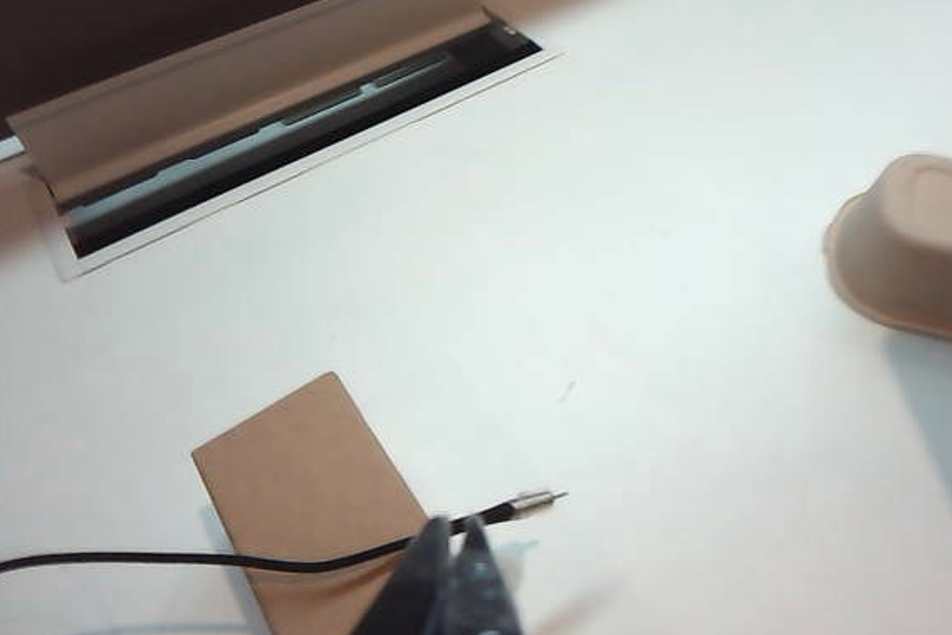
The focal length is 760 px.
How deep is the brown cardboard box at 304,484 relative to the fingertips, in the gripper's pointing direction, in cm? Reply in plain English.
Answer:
Along where the gripper points, the separation between its tips and the brown cardboard box at 304,484 is 15.6 centimeters.
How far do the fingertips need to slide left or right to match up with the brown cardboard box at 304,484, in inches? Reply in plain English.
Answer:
In the left-right direction, the brown cardboard box at 304,484 is displaced from the claw by 3.3 inches left.
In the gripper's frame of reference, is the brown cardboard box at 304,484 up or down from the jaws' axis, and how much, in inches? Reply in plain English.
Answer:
In gripper coordinates, the vertical correction needed to align with the brown cardboard box at 304,484 is 6.2 inches down.
